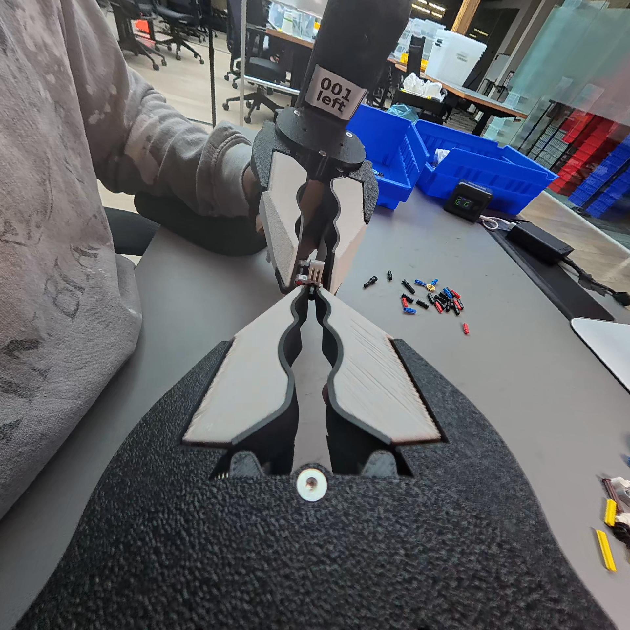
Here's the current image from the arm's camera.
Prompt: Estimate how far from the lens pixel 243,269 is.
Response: 304 mm

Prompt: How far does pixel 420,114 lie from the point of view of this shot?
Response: 2438 mm

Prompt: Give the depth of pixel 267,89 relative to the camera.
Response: 3260 mm

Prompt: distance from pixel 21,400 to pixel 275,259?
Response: 146 mm

